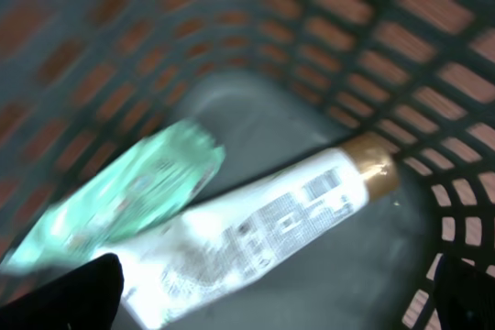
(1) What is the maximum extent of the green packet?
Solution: 15.6 centimeters
